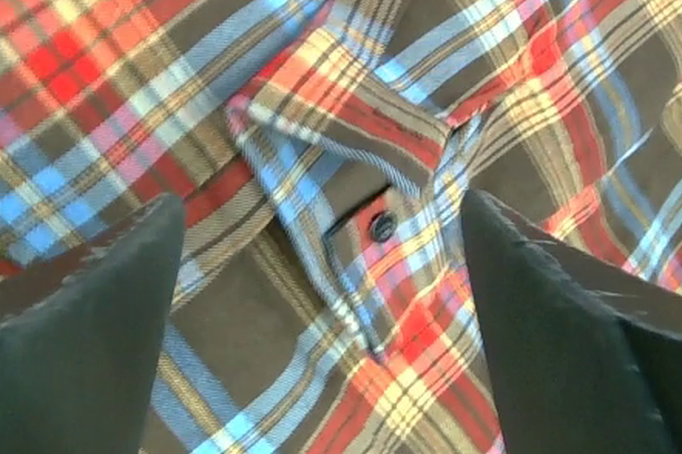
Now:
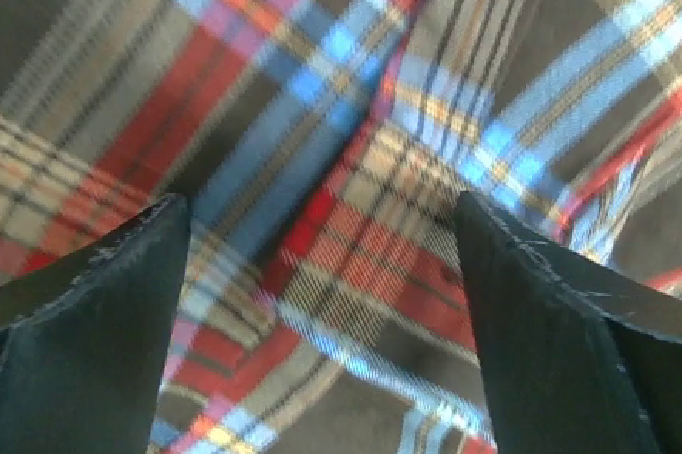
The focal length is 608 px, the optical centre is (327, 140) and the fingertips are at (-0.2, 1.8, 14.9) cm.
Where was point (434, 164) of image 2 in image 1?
[356, 61]
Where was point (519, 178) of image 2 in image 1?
[413, 97]
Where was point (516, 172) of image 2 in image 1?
[410, 93]
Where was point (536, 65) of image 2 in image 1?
[416, 30]
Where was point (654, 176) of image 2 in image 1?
[493, 141]
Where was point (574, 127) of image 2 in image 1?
[443, 76]
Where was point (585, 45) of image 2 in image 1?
[447, 24]
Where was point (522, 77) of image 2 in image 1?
[408, 36]
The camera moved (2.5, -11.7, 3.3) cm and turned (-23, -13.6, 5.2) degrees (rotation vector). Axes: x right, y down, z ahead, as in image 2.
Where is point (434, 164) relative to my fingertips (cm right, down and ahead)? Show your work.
In image 1: (356, 61)
Lens distortion: small
Without the rotation = (356, 61) rotated by (23, 13.6, -5.2) degrees = (502, -238)
Shift in y = -238 − 164 = -402 px
Pixels from centre = -238 − 140 = -378 px
Depth = (focal length × move down − pixels from centre × move ahead) ÷ shift = (608 × (-11.7) − (-378) × 3.3) ÷ (-402) = (-7113.6 − (-1247.4)) ÷ (-402) = -5866.2 ÷ (-402) = 14.6 cm
Right of the camera = (x − centre x) × depth ÷ focal length = (434 − 327) × 14.6 ÷ 608 = 2.6 cm
Down from the camera = (y − centre y) × depth ÷ focal length = (164 − 140) × 14.6 ÷ 608 = 0.6 cm
From the fingertips = (right, down, depth) − fingertips = (2.6, 0.6, 14.6) − (-0.2, 1.8, 14.9) = (2.8, -1.2, -0.3) cm
Between the fingers? maybe
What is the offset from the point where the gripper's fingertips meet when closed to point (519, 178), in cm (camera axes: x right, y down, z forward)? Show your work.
In image 1: (413, 97)
Lens distortion: small
Without the rotation = (413, 97) rotated by (23, 13.6, -5.2) degrees = (574, -202)
Shift in y = -202 − 178 = -380 px
Pixels from centre = -202 − 140 = -342 px
Depth = (focal length × move down − pixels from centre × move ahead) ÷ shift = (608 × (-11.7) − (-342) × 3.3) ÷ (-380) = (-7113.6 − (-1128.6)) ÷ (-380) = -5985 ÷ (-380) = 15.8 cm
Right of the camera = (x − centre x) × depth ÷ focal length = (519 − 327) × 15.8 ÷ 608 = 5.0 cm
Down from the camera = (y − centre y) × depth ÷ focal length = (178 − 140) × 15.8 ÷ 608 = 1.0 cm
From the fingertips = (right, down, depth) − fingertips = (5.0, 1.0, 15.8) − (-0.2, 1.8, 14.9) = (5.2, -0.8, 0.9) cm
Between the fingers? no
